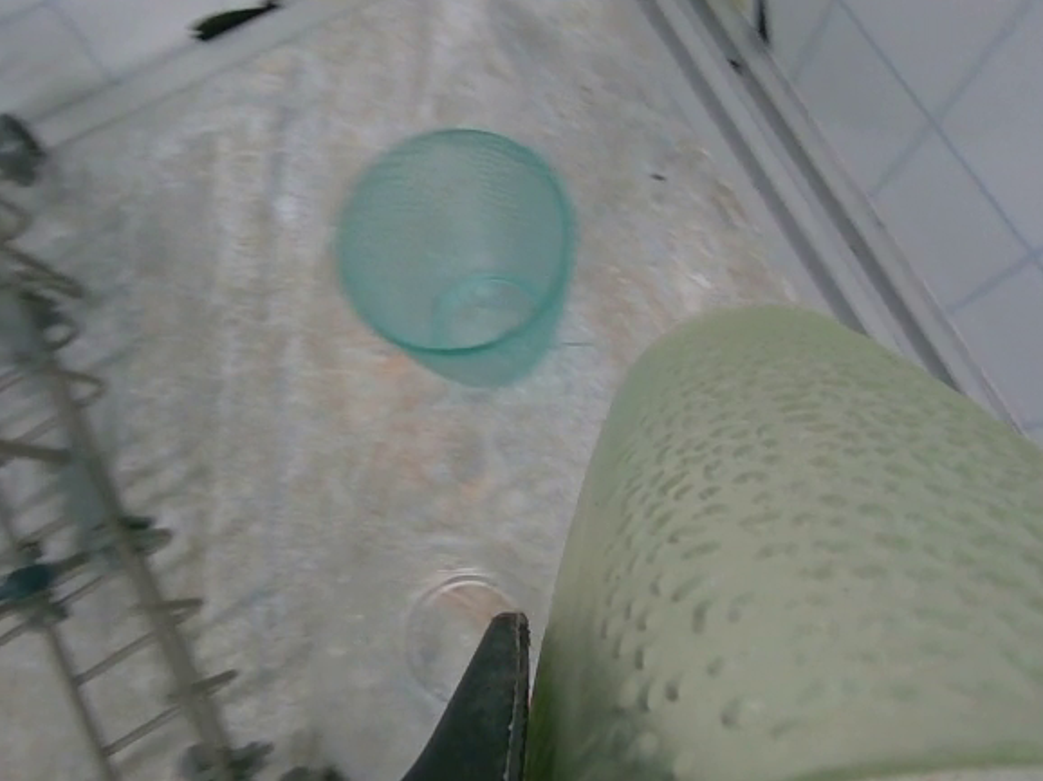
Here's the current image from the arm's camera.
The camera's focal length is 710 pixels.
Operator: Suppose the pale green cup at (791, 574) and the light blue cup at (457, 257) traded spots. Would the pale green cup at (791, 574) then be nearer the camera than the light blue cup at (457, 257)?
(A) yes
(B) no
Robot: B
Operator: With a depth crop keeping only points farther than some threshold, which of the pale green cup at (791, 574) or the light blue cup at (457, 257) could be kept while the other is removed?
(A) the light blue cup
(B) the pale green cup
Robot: A
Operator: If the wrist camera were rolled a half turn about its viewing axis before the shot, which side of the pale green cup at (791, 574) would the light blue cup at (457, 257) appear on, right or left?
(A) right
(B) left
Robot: A
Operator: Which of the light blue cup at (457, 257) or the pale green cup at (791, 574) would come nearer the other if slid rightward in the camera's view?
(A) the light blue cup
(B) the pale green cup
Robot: A
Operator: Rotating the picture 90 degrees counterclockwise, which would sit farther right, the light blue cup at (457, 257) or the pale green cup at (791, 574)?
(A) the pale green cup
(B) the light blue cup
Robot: A
